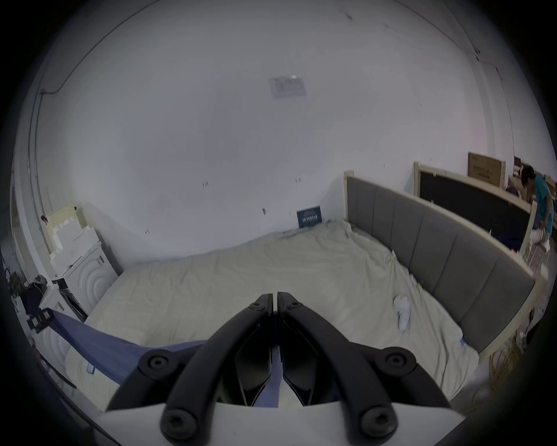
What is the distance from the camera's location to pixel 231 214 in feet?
3.64

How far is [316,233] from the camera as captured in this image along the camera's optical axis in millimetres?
1039

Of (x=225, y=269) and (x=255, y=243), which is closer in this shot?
(x=225, y=269)

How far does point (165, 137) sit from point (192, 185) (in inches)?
15.77

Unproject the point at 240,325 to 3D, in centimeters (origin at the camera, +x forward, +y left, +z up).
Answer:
(6.7, 1.8, -4.8)

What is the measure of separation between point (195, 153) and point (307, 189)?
31.07 inches

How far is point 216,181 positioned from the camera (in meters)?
1.01

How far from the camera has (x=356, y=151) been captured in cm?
104.4

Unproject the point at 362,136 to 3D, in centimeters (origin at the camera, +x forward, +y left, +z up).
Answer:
(100.3, -61.3, 63.6)

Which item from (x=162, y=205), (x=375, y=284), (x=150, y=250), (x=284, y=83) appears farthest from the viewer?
(x=150, y=250)

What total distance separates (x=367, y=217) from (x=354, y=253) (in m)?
0.24

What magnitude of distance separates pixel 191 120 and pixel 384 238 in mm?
1312

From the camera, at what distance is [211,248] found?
1.18 m

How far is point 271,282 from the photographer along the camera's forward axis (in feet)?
2.39

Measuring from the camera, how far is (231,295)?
2.263 ft

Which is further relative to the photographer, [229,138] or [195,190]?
[195,190]

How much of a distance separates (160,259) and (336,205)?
1.51m

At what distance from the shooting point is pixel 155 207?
1007mm

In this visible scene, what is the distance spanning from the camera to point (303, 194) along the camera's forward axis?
112.3 centimetres

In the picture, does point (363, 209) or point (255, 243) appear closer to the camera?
point (363, 209)

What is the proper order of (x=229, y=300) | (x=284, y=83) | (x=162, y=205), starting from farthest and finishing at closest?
(x=162, y=205) → (x=284, y=83) → (x=229, y=300)

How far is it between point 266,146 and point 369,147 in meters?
0.76

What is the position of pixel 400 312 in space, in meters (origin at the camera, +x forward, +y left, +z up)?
(0.403, -0.411, -0.301)
